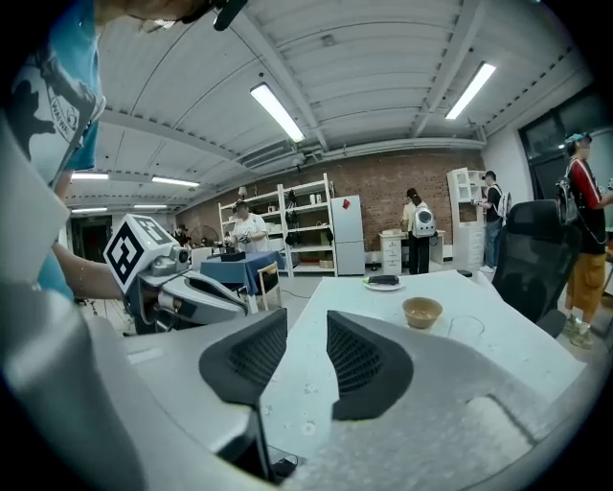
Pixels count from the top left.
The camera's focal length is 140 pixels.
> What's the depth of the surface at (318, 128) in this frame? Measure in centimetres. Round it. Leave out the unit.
209
